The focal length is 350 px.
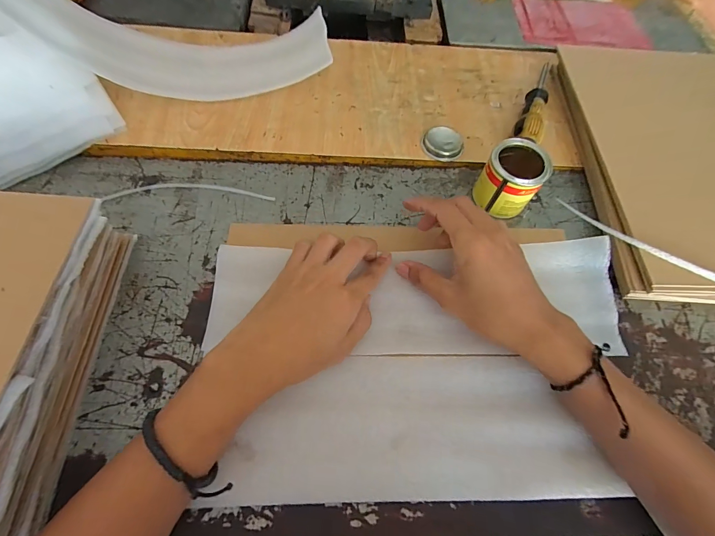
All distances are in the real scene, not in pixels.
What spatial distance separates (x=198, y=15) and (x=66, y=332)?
0.473 m

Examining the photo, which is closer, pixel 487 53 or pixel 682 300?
pixel 682 300

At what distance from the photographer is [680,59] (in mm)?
475

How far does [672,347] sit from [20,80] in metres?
0.668

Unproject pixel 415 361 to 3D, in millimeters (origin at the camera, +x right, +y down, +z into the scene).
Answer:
(49, 78, 291)

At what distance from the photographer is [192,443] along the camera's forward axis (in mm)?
217

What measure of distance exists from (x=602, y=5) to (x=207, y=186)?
2.231 feet

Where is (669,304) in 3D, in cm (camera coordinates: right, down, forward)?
(30.0, 3.5, 33.4)

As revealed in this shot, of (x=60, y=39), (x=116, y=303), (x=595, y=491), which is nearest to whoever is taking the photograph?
(x=595, y=491)

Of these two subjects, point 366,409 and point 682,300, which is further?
point 682,300

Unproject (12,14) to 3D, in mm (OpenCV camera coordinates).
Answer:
(-313, -230, 315)

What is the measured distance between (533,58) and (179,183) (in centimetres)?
49.6

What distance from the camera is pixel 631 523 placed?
254mm

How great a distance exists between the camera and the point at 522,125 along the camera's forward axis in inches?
15.31

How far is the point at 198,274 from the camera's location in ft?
1.073

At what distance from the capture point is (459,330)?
0.985 ft

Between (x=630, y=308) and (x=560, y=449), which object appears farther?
(x=630, y=308)

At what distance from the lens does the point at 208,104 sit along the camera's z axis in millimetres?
414

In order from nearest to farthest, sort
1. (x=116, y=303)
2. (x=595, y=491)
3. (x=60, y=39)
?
(x=595, y=491)
(x=116, y=303)
(x=60, y=39)

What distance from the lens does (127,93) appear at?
1.351 feet

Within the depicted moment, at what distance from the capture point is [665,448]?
0.751ft

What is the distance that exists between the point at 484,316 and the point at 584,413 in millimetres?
102

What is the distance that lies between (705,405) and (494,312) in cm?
20.9
